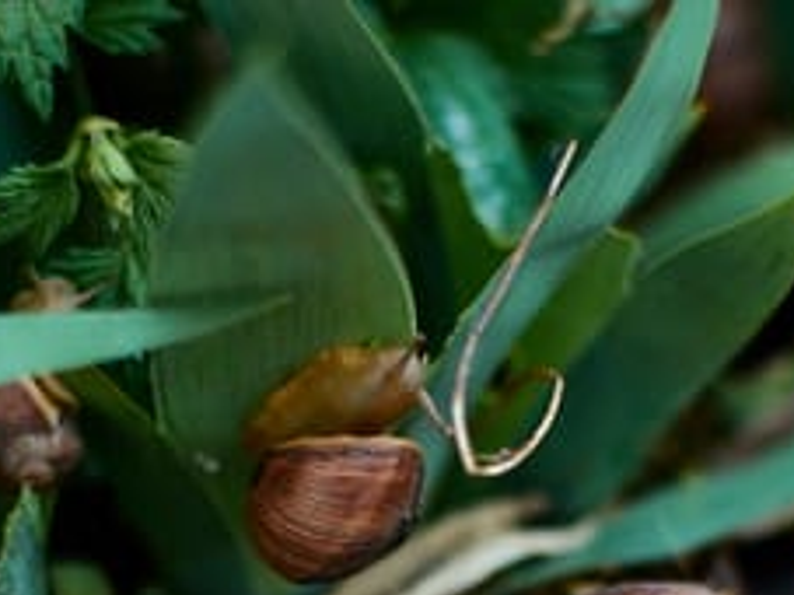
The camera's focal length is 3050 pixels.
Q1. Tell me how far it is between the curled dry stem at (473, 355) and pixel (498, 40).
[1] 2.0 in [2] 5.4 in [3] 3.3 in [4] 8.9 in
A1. 3

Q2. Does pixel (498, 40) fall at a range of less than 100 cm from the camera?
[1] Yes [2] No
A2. 1

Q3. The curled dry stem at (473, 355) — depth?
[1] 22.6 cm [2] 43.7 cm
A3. 2

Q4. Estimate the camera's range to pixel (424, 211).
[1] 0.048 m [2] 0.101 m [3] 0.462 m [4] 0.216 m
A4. 3

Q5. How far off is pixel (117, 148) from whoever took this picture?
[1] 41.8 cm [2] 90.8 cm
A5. 1

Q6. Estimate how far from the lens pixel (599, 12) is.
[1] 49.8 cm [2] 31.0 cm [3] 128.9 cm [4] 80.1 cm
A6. 1

